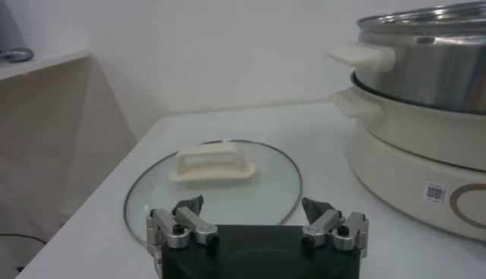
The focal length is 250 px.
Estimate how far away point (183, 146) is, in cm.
54.4
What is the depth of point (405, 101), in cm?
24.7
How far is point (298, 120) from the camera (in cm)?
58.6
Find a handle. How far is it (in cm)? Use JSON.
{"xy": [216, 168], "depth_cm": 40.1}
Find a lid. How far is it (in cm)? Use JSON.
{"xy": [244, 174], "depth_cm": 38.4}
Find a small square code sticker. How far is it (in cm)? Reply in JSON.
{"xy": [434, 192], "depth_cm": 26.0}
